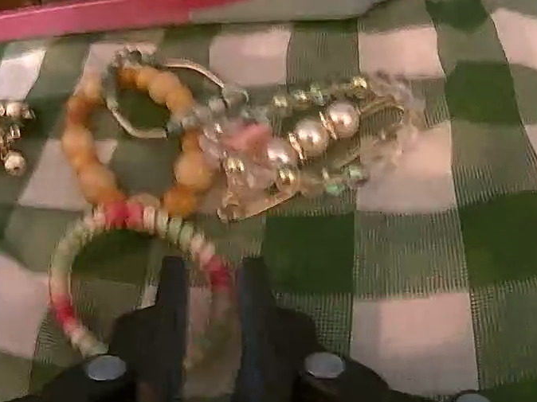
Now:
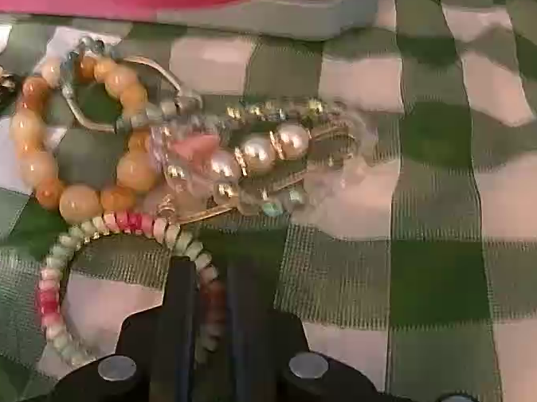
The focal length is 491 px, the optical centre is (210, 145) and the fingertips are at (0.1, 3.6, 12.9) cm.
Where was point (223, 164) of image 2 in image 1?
[279, 152]
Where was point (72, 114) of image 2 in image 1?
[120, 125]
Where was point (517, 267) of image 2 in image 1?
out of view
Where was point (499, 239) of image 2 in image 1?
out of view
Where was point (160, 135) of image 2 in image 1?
[212, 133]
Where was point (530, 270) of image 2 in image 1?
out of view
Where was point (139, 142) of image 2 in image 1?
[193, 143]
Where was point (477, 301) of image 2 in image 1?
out of view
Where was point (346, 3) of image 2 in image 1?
out of view
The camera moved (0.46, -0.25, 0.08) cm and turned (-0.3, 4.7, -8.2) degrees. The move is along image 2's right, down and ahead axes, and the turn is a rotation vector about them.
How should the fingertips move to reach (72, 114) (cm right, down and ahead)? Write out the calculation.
In image 1: (120, 125)
Lens distortion: too large to triangulate
Depth by eye ≈ 18.0 cm
Right of the camera ≈ -5.2 cm
Down from the camera ≈ -1.2 cm
Offset = (right, down, depth) − fingertips = (-5.2, -1.2, 18.0) − (0.1, 3.6, 12.9) = (-5.3, -4.8, 5.1) cm
Between the fingers? no
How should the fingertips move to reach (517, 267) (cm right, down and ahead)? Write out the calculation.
In image 1: out of view, so can't triangulate
Depth by eye ≈ 11.4 cm
Right of the camera ≈ 8.5 cm
Down from the camera ≈ 3.4 cm
Offset = (right, down, depth) − fingertips = (8.5, 3.4, 11.4) − (0.1, 3.6, 12.9) = (8.4, -0.2, -1.5) cm
Between the fingers? no
